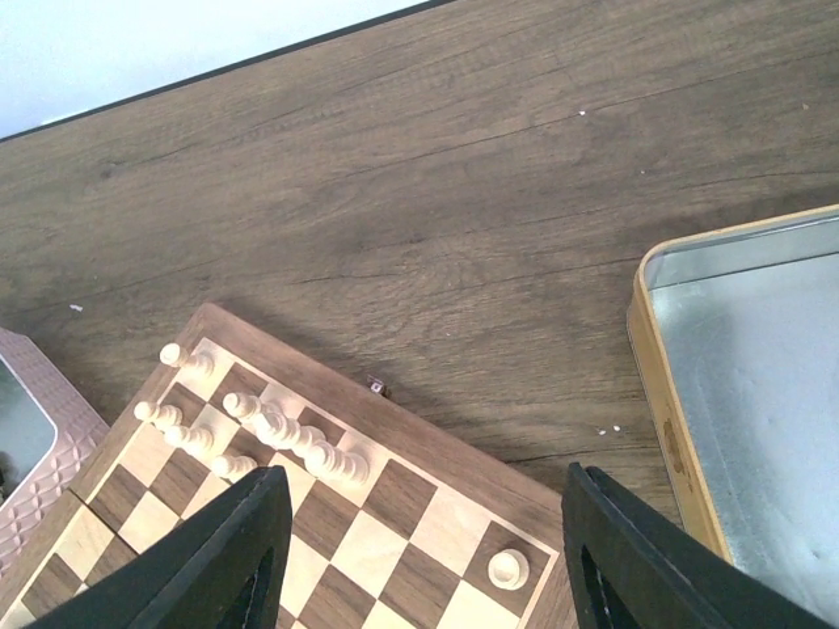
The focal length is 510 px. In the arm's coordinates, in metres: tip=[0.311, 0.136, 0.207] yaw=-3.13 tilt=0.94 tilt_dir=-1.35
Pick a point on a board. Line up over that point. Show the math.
Board: at (391, 551)
Spot straight below the gripper: (521, 544)
Gap right in the picture ≈ -0.064 m
Gap up in the picture ≈ -0.003 m
Picture right, in the arm's axes = (cos(yaw), sin(yaw)) = (cos(-3.13), sin(-3.13)) = (-1.000, -0.012)
Picture up, in the arm's axes = (-sin(yaw), cos(yaw)) = (0.012, -1.000)
Move = gap right × picture right + gap up × picture up = -0.064 × (-1.000, -0.012) + (-0.003) × (0.012, -1.000) = (0.064, 0.004) m
Goal = tip + move = (0.311, 0.136) + (0.064, 0.004) = (0.375, 0.140) m
Distance to move = √(0.064² + 0.004²) = 0.064 m
Lined up before the move (within 0.02 m)? 0.064 ≥ 0.02, so no
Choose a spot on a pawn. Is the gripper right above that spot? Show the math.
Pawn: at (164, 416)
Spot straight below the gripper: (521, 544)
Gap right in the picture ≈ -0.205 m
Gap up in the picture ≈ 0.070 m
Picture right, in the arm's axes = (cos(yaw), sin(yaw)) = (cos(-3.13), sin(-3.13)) = (-1.000, -0.012)
Picture up, in the arm's axes = (-sin(yaw), cos(yaw)) = (0.012, -1.000)
Move = gap right × picture right + gap up × picture up = -0.205 × (-1.000, -0.012) + 0.070 × (0.012, -1.000) = (0.206, -0.068) m
Goal = tip + move = (0.311, 0.136) + (0.206, -0.068) = (0.517, 0.068) m
Distance to move = √(0.206² + (-0.068)²) = 0.217 m
Lined up (within 0.02 m)? 0.217 ≥ 0.02, so no
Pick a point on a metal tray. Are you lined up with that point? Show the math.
Metal tray: at (736, 307)
Spot straight below the gripper: (521, 544)
Gap right in the picture ≈ 0.125 m
Gap up in the picture ≈ 0.119 m
Picture right, in the arm's axes = (cos(yaw), sin(yaw)) = (cos(-3.13), sin(-3.13)) = (-1.000, -0.012)
Picture up, in the arm's axes = (-sin(yaw), cos(yaw)) = (0.012, -1.000)
Move = gap right × picture right + gap up × picture up = 0.125 × (-1.000, -0.012) + 0.119 × (0.012, -1.000) = (-0.124, -0.120) m
Goal = tip + move = (0.311, 0.136) + (-0.124, -0.120) = (0.187, 0.016) m
Distance to move = √((-0.124)² + (-0.120)²) = 0.173 m
Lined up (within 0.02 m)? 0.173 ≥ 0.02, so no
